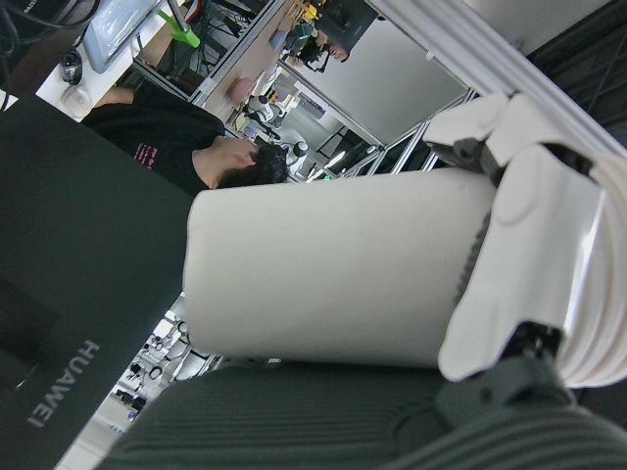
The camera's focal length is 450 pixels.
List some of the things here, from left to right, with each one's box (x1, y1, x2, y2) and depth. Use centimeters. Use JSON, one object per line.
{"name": "black cable", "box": [0, 57, 11, 112], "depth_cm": 61.1}
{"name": "black Huawei monitor", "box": [0, 97, 192, 469], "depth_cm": 56.2}
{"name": "black cable", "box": [20, 3, 86, 48], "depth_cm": 66.7}
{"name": "white round object", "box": [60, 85, 93, 119], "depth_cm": 100.4}

